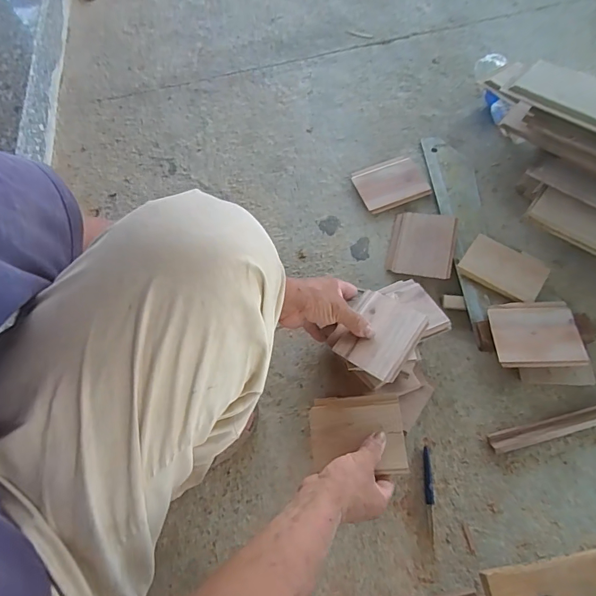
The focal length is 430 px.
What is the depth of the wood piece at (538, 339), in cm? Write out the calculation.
Opposite edges: (492, 336), (579, 334)
True size ≈ 12.5 cm
Apparent size = √((579 - 492)² + (336 - 334)²) = 87 px
Depth = focal length × true size / apparent size = 430 × 12.5 / 87 = 61.8 cm
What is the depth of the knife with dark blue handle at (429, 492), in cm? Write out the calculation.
Opposite edges: (424, 445), (434, 552)
True size ≈ 14.3 cm
Apparent size = √((434 - 424)² + (552 - 445)²) = 107 px
Depth = focal length × true size / apparent size = 430 × 14.3 / 107 = 57.5 cm
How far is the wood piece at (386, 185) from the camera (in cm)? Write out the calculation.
Opposite edges: (359, 196), (422, 172)
True size ≈ 12.5 cm
Apparent size = √((422 - 359)² + (196 - 172)²) = 67 px
Depth = focal length × true size / apparent size = 430 × 12.5 / 67 = 80.2 cm
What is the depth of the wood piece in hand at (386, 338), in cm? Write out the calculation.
Opposite edges: (407, 305), (358, 370)
True size ≈ 11.0 cm
Apparent size = √((407 - 358)² + (370 - 305)²) = 81 px
Depth = focal length × true size / apparent size = 430 × 11.0 / 81 = 58.4 cm
